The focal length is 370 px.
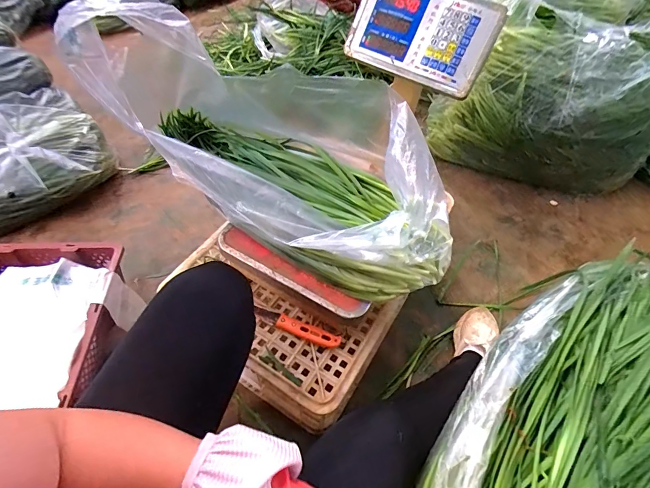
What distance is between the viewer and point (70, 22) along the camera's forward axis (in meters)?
0.401

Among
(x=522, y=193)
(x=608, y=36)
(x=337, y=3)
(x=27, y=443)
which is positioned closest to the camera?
(x=27, y=443)

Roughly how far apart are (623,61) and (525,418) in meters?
0.846

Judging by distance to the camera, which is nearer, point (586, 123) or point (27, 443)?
point (27, 443)

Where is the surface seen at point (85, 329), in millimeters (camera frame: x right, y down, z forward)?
(-429, 153, 663)

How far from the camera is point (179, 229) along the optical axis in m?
0.939

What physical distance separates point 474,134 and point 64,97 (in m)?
1.138

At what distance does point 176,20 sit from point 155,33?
3.1 cm

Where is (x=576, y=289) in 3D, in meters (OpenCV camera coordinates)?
(0.369, 0.067, 0.536)

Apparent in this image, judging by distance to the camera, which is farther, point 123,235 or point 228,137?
point 123,235

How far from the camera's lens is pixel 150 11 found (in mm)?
408

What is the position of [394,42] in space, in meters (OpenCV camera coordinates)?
(0.119, -0.345, 0.617)

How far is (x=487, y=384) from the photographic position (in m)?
0.476

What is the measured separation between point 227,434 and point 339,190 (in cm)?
37.1

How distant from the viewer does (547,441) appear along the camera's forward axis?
1.507 ft

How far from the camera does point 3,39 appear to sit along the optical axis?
92.2cm

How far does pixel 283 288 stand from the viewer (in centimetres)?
61.4

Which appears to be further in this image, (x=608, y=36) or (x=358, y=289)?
(x=608, y=36)

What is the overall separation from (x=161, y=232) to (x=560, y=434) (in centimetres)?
88.6

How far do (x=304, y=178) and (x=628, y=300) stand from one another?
502mm

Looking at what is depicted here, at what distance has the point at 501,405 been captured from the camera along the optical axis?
1.483 ft

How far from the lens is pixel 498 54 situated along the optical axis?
848mm

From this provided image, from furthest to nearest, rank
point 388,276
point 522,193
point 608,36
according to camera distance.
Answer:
point 522,193 > point 608,36 > point 388,276
